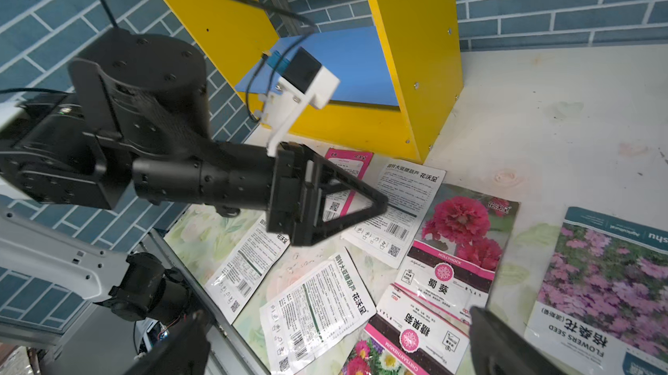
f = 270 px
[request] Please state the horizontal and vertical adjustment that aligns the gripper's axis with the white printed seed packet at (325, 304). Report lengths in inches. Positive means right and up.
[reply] (-0.4, -10.5)
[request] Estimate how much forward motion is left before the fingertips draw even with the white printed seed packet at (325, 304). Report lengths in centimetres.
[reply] 21.7
